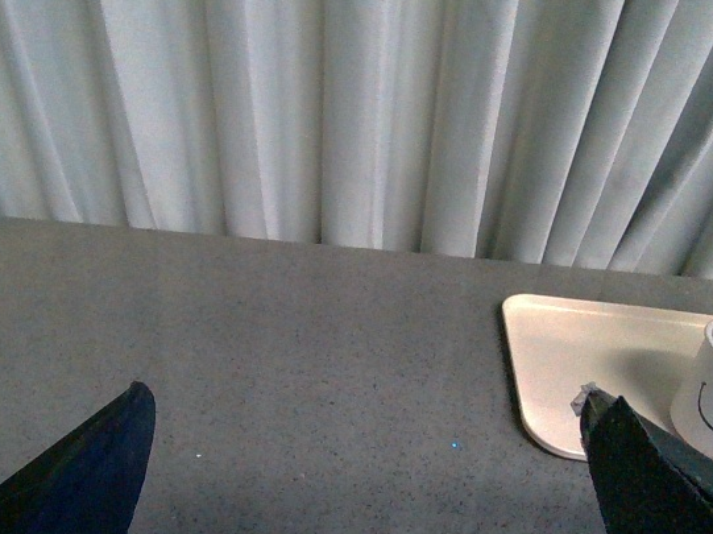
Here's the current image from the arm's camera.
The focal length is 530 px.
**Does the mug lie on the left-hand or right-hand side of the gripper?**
right

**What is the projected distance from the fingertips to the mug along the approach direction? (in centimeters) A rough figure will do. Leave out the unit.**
21

